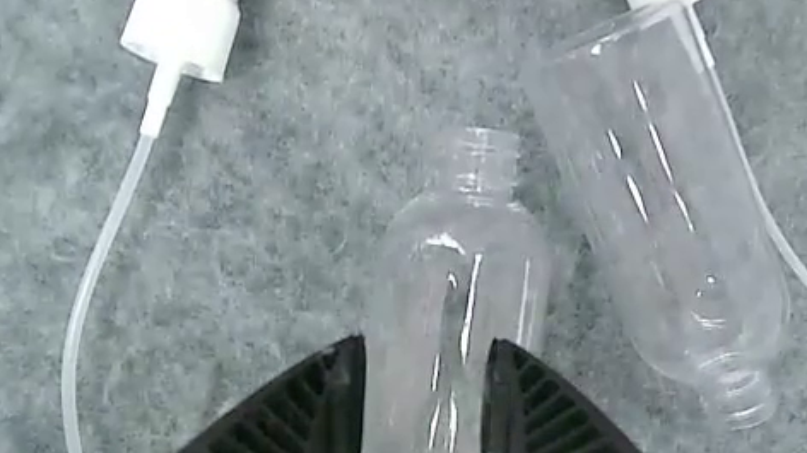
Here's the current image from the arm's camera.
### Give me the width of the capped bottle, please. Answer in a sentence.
The estimated width of the capped bottle is 5.2 cm.

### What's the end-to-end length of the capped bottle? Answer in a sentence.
The estimate for the length of the capped bottle is 12.5 cm.

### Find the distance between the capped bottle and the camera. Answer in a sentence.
Along the camera's viewing axis, the capped bottle is 21.7 cm out.

